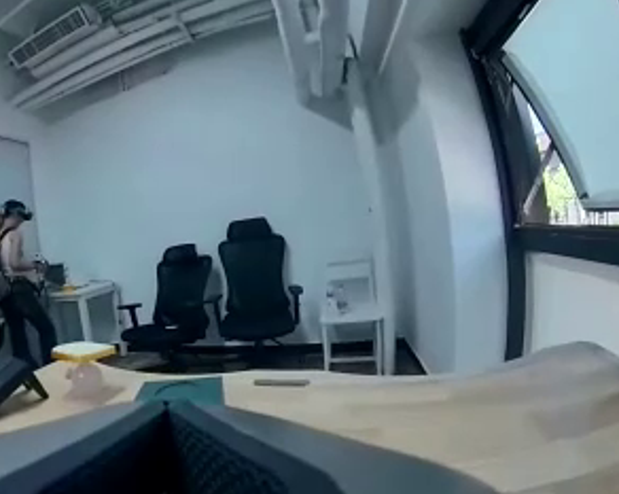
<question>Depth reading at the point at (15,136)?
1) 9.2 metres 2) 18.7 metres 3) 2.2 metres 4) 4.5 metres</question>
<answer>3</answer>
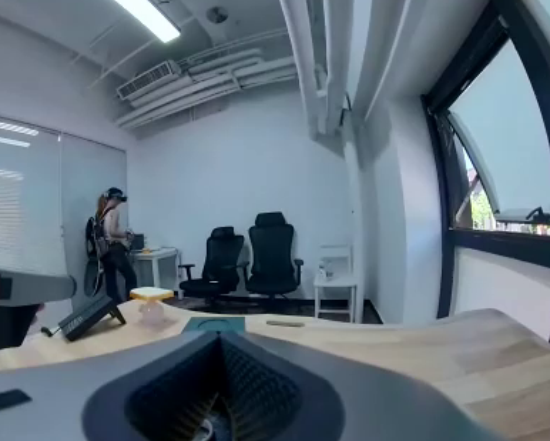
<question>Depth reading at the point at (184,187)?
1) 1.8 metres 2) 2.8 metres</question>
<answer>2</answer>
